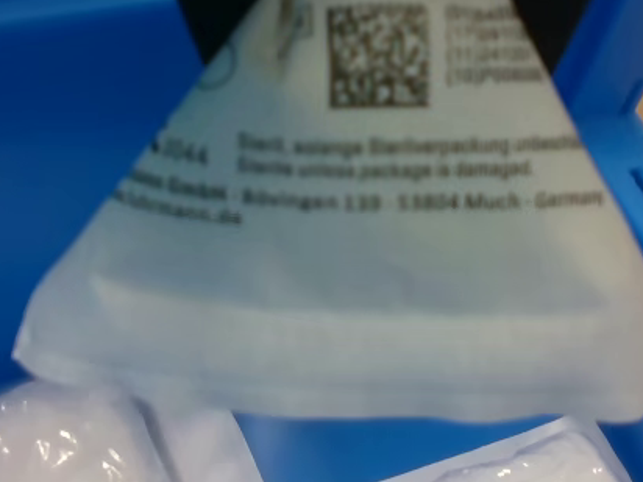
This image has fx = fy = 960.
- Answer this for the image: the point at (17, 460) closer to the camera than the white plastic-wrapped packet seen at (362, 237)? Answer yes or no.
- No.
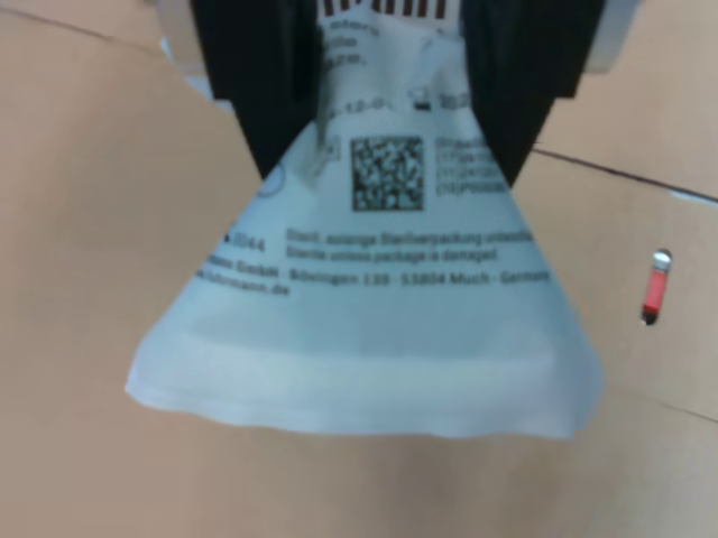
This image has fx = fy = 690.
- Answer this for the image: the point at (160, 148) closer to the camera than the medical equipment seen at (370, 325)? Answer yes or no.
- No.
